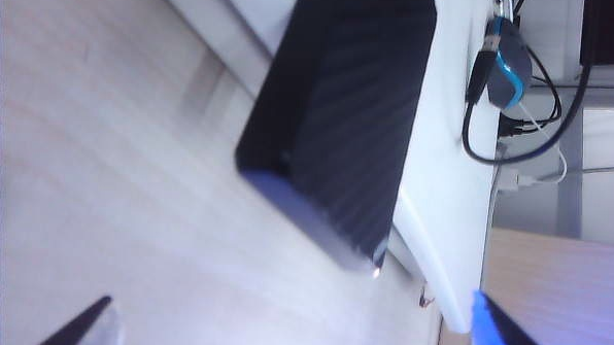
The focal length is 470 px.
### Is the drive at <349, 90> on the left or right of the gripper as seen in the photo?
Right.

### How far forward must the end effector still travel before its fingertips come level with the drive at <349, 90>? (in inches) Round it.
2 inches.

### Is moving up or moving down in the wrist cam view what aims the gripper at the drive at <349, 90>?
Up.

